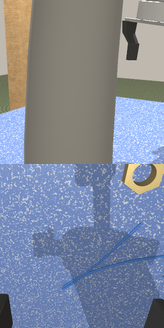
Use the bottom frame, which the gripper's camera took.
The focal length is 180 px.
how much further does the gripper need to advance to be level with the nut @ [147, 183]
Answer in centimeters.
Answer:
Approx. 14.8 centimeters
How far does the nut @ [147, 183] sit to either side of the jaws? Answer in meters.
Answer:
0.087 meters right
